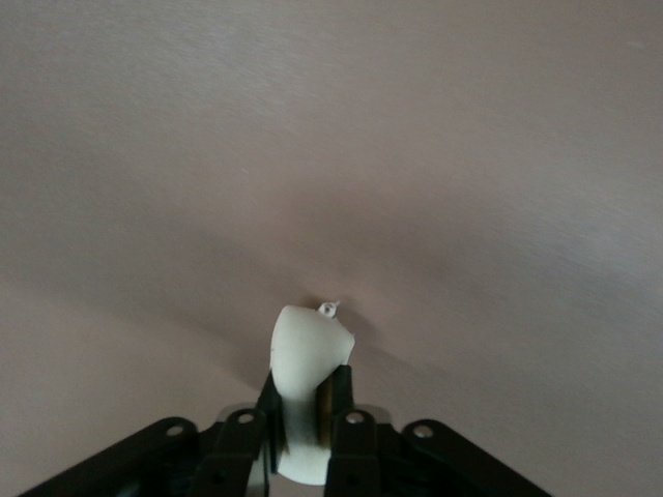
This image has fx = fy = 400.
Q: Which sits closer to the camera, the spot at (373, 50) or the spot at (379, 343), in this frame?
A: the spot at (373, 50)
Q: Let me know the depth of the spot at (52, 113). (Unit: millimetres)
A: 170 mm
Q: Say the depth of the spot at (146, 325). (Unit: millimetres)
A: 194 mm
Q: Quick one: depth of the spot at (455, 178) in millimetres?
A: 168 mm
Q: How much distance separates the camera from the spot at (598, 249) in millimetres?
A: 173 mm
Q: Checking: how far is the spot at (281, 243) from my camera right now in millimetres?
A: 180 mm
